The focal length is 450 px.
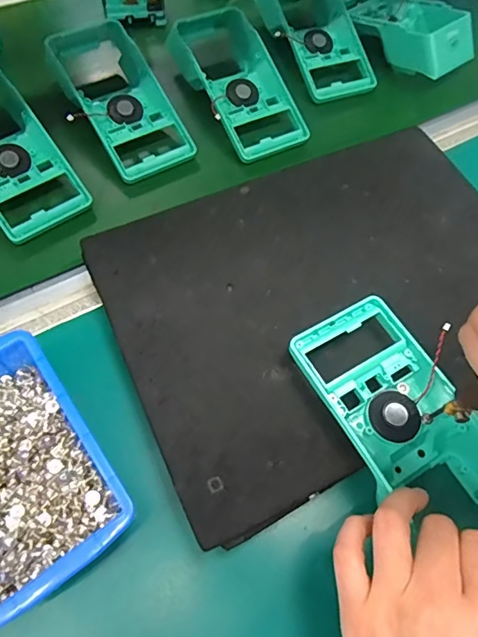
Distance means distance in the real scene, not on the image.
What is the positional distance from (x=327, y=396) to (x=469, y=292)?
0.155 metres

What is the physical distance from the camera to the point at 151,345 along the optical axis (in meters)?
0.322

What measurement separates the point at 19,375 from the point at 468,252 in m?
0.364

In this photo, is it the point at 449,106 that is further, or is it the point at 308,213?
the point at 449,106

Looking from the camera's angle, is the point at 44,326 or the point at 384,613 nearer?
the point at 384,613

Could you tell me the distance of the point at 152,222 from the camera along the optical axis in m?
0.372

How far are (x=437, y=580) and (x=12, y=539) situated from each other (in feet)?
0.762

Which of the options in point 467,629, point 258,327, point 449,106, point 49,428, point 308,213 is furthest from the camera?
point 449,106

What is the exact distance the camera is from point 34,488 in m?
0.283

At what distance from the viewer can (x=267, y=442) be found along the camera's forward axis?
297 mm

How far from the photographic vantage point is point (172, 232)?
0.368m

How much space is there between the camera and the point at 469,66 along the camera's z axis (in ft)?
1.762

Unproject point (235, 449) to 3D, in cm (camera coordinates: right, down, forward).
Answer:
(-0.2, 8.5, 29.3)

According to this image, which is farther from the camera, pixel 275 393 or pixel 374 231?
pixel 374 231

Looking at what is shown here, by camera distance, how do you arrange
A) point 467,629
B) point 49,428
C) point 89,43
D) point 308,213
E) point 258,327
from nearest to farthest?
point 467,629, point 49,428, point 258,327, point 308,213, point 89,43

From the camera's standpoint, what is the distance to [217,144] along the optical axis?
468 millimetres

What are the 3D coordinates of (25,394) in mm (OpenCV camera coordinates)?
(-144, 51, 304)

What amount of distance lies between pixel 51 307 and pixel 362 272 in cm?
25.3

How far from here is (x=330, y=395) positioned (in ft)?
0.972

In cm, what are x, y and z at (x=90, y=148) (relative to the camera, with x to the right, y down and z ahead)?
(-14.4, -16.5, 43.6)

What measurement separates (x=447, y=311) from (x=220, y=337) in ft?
0.572

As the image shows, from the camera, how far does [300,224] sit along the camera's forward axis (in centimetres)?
38.0

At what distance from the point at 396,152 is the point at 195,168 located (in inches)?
7.59
